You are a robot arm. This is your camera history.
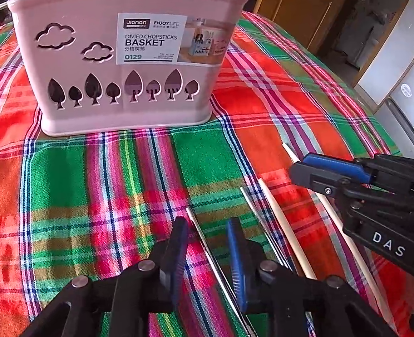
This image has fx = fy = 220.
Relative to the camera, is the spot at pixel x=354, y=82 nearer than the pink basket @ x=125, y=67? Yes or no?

no

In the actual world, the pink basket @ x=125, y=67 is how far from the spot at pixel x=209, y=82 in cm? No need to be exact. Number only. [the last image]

6

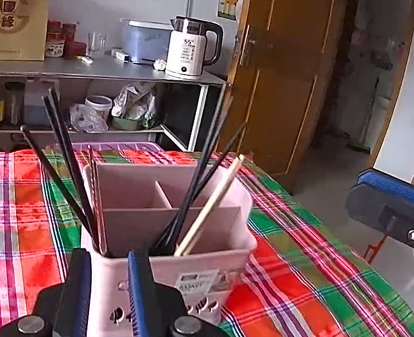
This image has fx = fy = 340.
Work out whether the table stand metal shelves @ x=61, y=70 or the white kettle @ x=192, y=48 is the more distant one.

white kettle

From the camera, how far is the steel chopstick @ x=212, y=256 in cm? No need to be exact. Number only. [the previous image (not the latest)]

12

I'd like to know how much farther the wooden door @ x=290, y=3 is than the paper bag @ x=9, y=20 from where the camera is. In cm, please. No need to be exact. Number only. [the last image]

45

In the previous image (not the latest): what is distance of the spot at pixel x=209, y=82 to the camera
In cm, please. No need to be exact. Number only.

15

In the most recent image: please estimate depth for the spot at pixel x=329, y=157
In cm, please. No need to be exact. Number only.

330

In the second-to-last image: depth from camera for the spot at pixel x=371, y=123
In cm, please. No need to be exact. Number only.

26

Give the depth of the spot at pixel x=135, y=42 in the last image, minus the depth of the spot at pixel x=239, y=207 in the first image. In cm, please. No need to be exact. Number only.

125

